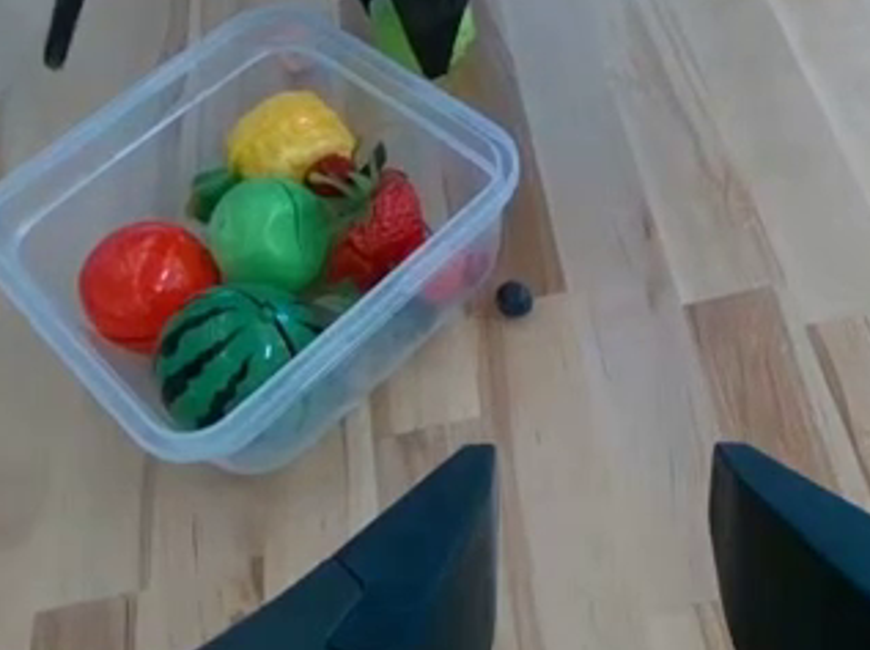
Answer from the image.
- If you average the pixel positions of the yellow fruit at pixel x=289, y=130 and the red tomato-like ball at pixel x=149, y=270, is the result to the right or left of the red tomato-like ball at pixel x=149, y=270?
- Right.
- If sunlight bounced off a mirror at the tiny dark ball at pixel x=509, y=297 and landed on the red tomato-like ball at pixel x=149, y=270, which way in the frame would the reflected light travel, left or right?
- Left.
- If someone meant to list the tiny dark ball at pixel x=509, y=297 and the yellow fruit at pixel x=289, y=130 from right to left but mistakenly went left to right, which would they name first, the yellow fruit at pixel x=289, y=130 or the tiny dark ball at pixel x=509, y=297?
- The yellow fruit.
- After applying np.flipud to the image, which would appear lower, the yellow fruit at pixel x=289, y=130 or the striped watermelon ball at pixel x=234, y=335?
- The yellow fruit.
